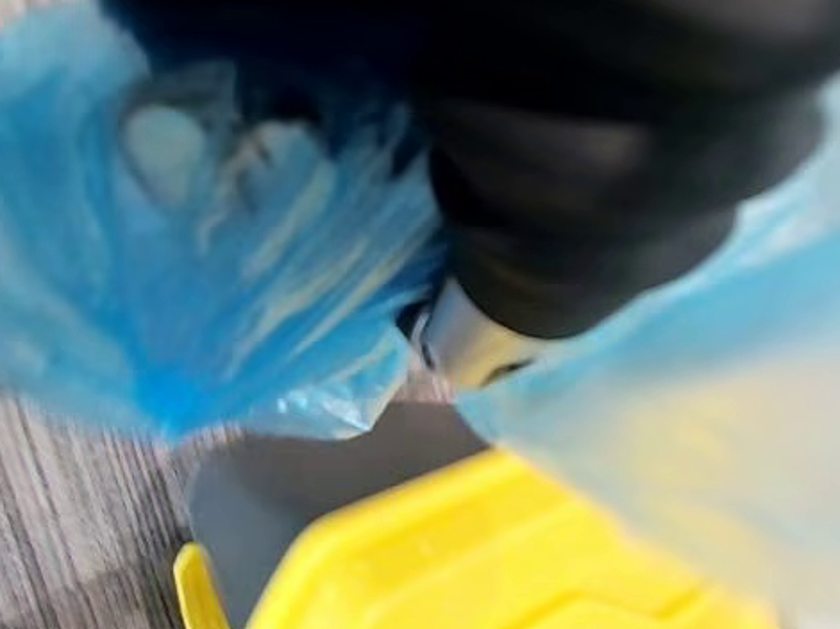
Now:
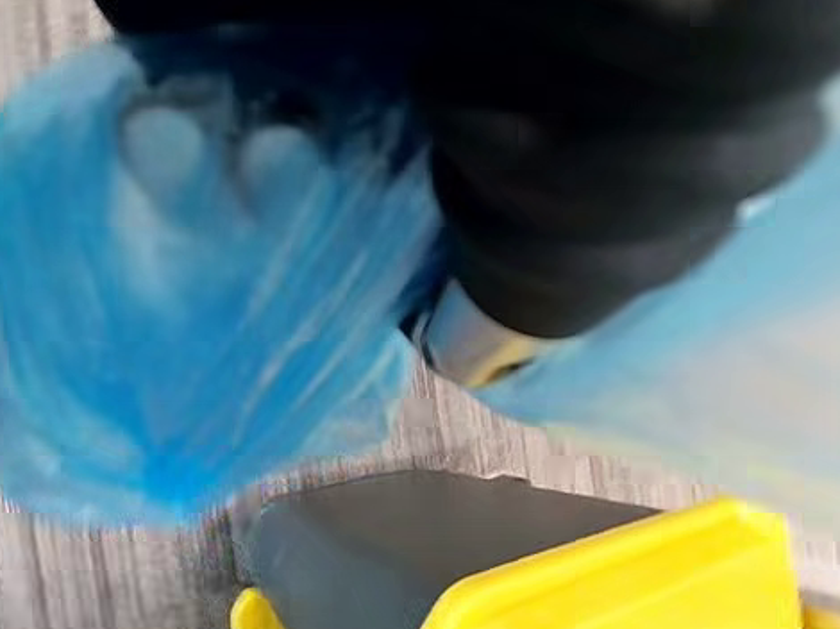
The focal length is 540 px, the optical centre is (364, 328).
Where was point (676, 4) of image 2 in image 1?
on the gripper
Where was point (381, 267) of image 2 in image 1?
moved
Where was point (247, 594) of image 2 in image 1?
[187, 548]
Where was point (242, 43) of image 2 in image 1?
moved
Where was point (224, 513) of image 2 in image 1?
[158, 474]
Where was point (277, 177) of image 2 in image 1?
moved
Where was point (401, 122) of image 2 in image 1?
on the gripper
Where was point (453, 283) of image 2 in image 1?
on the gripper
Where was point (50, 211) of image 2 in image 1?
moved
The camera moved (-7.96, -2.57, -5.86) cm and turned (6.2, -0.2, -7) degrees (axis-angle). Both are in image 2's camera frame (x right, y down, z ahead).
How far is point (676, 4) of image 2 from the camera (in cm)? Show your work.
Match in image 1: it moves with the camera, so can't triangulate
Depth ≈ 5.5 cm
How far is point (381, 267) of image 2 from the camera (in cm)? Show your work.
Match in image 1: it moved, so can't triangulate
Depth ≈ 11.0 cm
